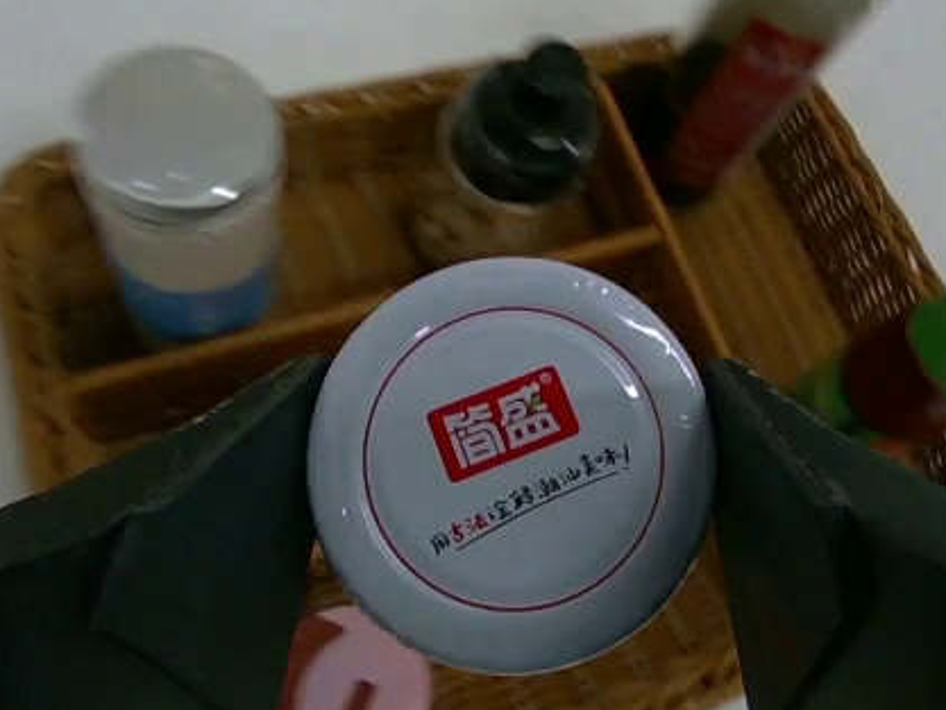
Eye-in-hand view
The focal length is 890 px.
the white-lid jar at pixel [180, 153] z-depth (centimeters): 25.9
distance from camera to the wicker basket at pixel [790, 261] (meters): 0.484
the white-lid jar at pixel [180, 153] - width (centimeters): 5.5
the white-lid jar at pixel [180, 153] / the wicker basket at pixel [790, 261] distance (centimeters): 33.2
